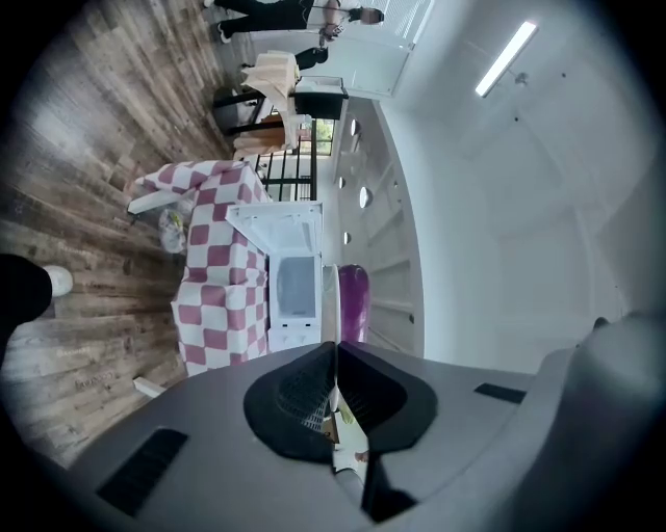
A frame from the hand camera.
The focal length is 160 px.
<question>I need the depth offset of the white microwave near column 292, row 284 relative to the eggplant near column 354, row 298, please.</question>
<answer>The white microwave near column 292, row 284 sits 0.54 m further back.</answer>
<question>I need the depth offset of the spot at pixel column 406, row 149 relative to the spot at pixel column 467, row 354, please.</question>
<answer>The spot at pixel column 406, row 149 sits 0.36 m further back.</answer>
<question>I need the depth offset of the spot at pixel column 405, row 160 relative to the spot at pixel column 277, row 244, please.</question>
<answer>The spot at pixel column 405, row 160 sits 1.30 m further back.</answer>
<question>I need the depth offset of the spot at pixel column 458, row 145 relative to the spot at pixel column 471, row 317, please.</question>
<answer>The spot at pixel column 458, row 145 sits 0.43 m further back.</answer>
